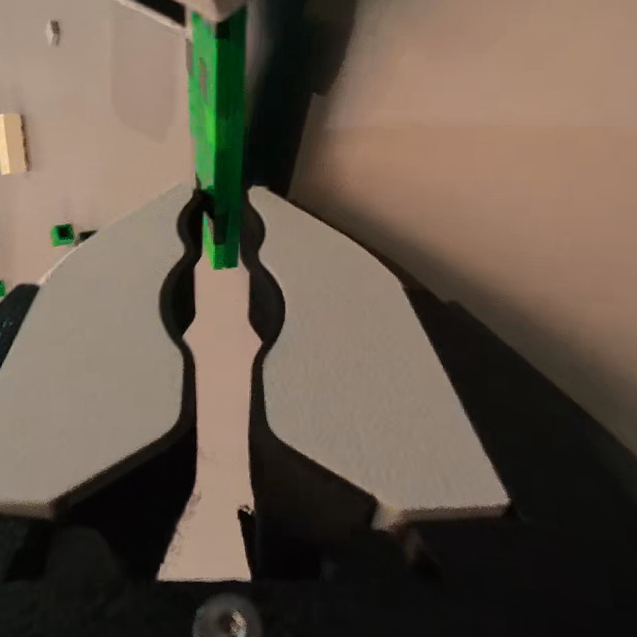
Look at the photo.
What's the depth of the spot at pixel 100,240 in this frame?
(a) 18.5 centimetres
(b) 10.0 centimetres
(b)
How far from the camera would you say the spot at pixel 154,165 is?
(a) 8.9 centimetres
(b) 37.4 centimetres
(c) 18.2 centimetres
(c)
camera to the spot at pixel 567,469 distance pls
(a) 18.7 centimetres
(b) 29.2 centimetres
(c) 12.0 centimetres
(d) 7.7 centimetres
(d)
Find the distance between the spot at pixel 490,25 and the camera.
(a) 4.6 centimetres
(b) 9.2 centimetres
(b)
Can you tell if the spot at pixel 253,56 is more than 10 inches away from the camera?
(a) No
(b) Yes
(a)
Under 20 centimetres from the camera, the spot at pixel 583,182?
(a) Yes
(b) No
(a)
